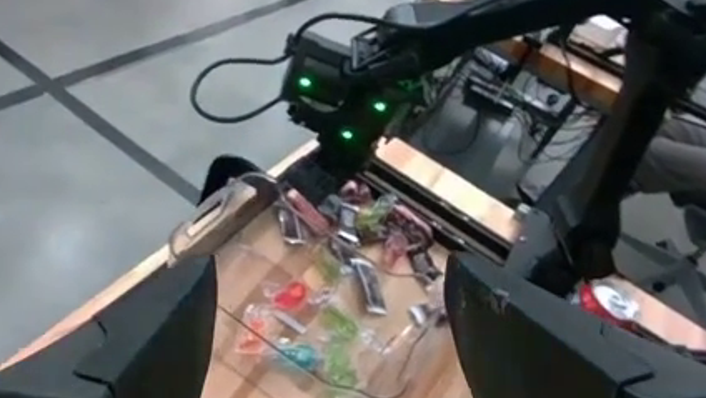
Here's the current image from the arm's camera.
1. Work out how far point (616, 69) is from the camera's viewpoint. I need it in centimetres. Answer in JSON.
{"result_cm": 166.8}
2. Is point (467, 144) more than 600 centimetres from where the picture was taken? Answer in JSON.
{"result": false}
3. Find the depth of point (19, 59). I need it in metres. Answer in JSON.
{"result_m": 2.091}
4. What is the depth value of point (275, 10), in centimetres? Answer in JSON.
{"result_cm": 332.3}
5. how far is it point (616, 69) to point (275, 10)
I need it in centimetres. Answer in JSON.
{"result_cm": 222.8}
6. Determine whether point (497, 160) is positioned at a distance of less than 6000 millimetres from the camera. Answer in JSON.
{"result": true}
